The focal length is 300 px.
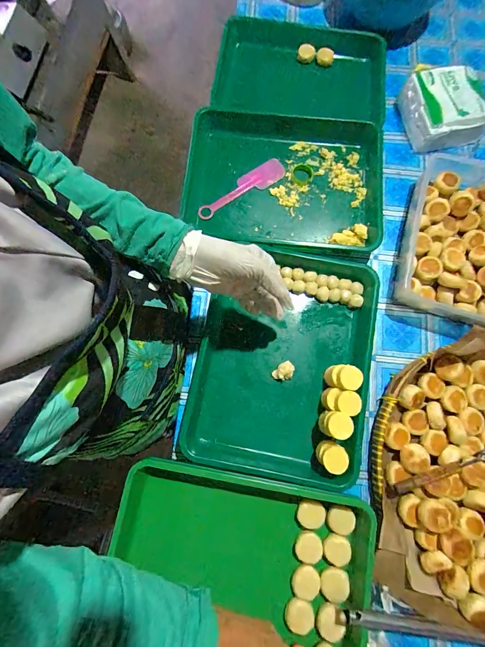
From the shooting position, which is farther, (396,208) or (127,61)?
(127,61)

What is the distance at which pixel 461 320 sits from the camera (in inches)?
20.00

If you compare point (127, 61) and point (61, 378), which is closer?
point (61, 378)

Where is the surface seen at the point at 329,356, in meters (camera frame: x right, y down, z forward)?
(0.151, 0.057, 0.526)

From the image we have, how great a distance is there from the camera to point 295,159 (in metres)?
0.591

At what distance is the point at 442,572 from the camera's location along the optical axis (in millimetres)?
441

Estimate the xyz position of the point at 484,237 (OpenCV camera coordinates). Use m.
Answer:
(0.427, -0.153, 0.520)

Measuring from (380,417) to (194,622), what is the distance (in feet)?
1.149

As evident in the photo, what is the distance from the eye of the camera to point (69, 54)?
1.254 meters

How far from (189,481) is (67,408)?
34.0cm

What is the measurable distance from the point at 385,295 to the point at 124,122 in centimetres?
167.9

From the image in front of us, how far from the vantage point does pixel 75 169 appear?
0.327 meters

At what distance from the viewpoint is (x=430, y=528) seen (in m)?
0.429

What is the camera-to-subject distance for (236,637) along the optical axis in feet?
1.144

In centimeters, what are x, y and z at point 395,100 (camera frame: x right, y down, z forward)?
(32.5, -47.5, 62.2)

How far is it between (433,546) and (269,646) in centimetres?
26.8

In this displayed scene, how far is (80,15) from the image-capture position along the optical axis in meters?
1.197

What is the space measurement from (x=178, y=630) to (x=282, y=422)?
10.71 inches

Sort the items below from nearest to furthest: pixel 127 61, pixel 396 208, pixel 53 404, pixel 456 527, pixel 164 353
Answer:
pixel 53 404 < pixel 164 353 < pixel 456 527 < pixel 396 208 < pixel 127 61

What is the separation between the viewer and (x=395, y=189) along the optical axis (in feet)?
1.905

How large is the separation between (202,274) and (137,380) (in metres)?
0.141

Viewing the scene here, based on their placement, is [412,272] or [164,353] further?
[412,272]

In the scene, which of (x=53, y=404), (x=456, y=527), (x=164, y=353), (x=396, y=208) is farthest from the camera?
(x=396, y=208)
